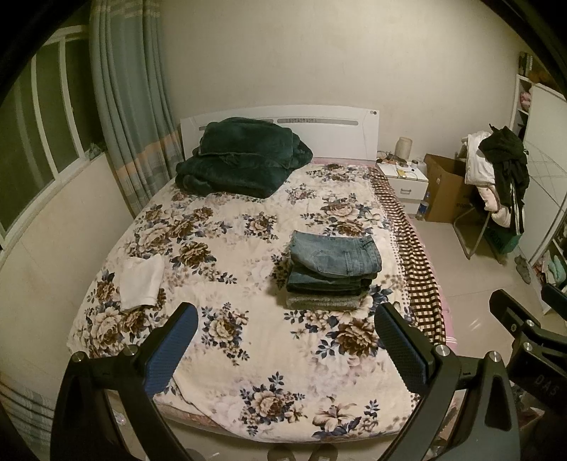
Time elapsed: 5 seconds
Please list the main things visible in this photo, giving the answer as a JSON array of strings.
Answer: ["bed", "floral bed cover", "headboard", "dark green blanket", "stack of folded clothes", "folded white cloth", "curtain", "window", "bedside cabinet", "cardboard box", "chair with clothes on it", "black gripper parts"]
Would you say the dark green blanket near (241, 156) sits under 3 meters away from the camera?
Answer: yep
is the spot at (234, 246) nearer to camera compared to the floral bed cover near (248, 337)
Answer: nope
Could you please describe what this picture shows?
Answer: The picture shows a bedroom in which folded clothes and a dark bundled blanket rest on a bed with a floral cover, with black gripper parts visible at the lower edge of the view.
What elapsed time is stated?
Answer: The stated elapsed time is 5 seconds.
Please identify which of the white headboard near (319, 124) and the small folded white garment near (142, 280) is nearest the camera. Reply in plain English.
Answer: The nearer to the camera, of the white headboard near (319, 124) and the small folded white garment near (142, 280), is the small folded white garment.
